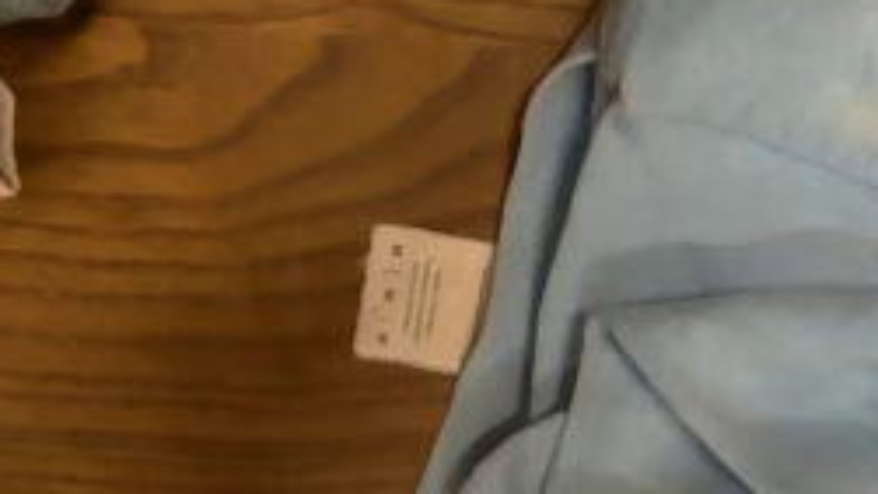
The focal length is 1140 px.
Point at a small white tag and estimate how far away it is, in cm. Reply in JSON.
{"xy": [428, 268], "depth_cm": 22.4}
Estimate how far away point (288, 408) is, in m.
0.230
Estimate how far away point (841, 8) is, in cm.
21.3
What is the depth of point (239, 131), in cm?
22.4
